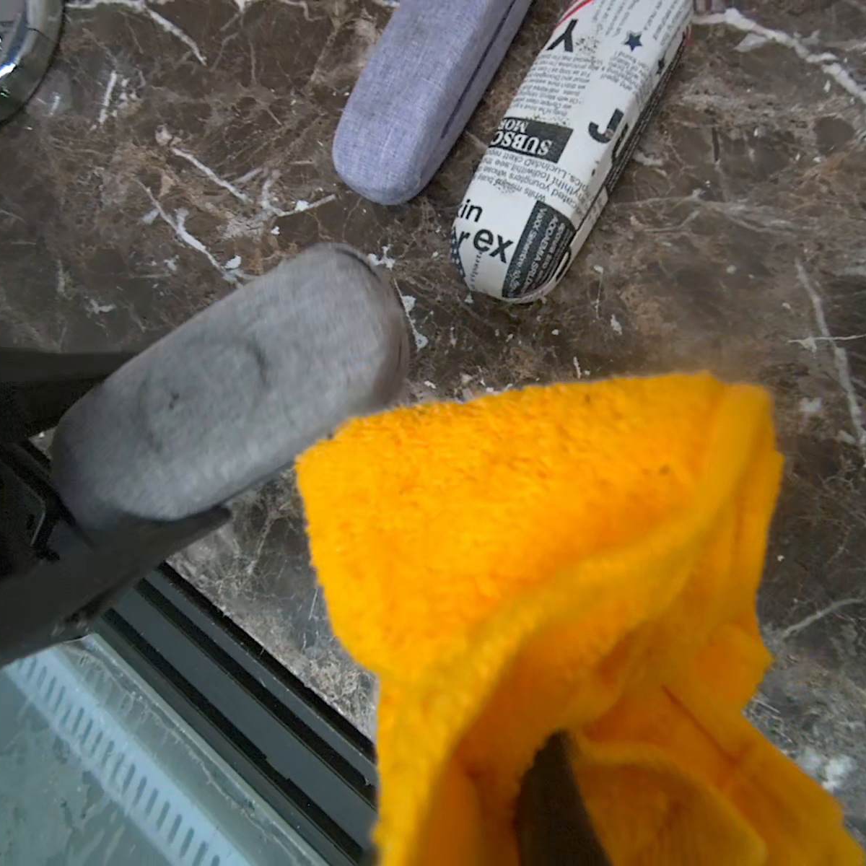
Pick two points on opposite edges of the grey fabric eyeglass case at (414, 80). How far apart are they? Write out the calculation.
Actual size ≈ 6.1 cm
Opposite edges: (371, 58), (471, 111)
Size in pixels = √((471 - 371)² + (111 - 58)²) = 113 px
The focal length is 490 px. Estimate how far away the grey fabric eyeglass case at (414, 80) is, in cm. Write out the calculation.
Depth = focal length × actual size / size in pixels = 490 × 6.1 / 113 = 26.5 cm
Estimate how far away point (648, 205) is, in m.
0.242
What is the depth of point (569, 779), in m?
0.067
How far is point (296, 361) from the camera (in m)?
0.160
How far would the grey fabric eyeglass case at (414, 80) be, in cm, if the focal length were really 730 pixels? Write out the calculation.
Depth = focal length × actual size / size in pixels = 730 × 6.1 / 113 = 39.4 cm
